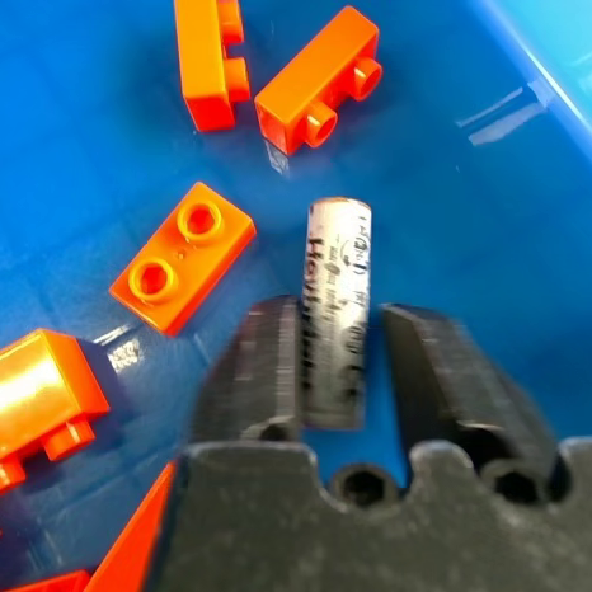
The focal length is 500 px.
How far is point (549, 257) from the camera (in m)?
0.112
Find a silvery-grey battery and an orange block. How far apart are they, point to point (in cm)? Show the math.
Silvery-grey battery: at (339, 222), depth ≈ 10.5 cm
Orange block: at (181, 263), depth ≈ 10.6 cm
Difference across the image ≈ 3.5 cm
Depth difference = 10.6 - 10.5 = 0.1 cm
Total distance = sqrt(difference across the image^2 + depth difference^2) = sqrt(3.5^2 + 0.1^2) = 3.5 cm
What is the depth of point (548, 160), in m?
0.117
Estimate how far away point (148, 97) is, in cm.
12.4
